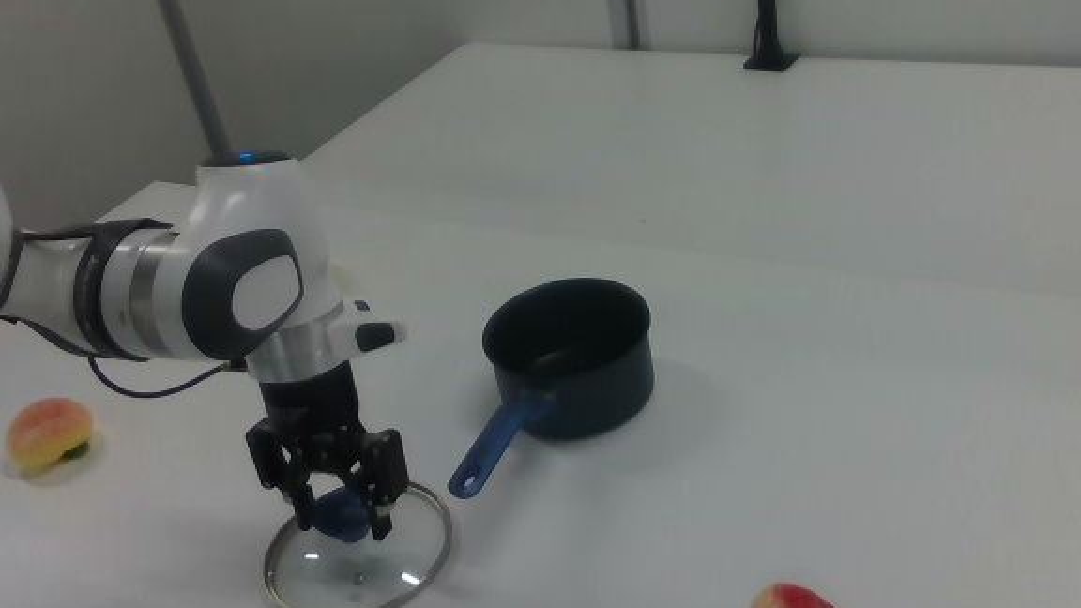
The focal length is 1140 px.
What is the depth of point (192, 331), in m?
0.784
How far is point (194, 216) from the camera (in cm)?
81.6
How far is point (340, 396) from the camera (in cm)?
93.9
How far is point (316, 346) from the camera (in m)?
0.903
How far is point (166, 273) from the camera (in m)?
0.783
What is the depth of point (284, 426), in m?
0.933
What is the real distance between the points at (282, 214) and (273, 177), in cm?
2.9
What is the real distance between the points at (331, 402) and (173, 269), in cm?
19.7
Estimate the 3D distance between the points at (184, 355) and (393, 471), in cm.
22.1
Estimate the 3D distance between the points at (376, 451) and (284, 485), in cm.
11.8
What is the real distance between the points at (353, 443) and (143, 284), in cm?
23.8
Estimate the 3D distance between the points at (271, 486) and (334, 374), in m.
0.150
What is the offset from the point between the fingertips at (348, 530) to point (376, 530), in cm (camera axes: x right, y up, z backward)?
3.1, 0.6, 3.0
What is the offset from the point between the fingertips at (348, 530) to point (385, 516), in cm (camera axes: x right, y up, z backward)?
4.0, 1.8, 3.3
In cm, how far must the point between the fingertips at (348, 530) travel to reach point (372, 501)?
6.5
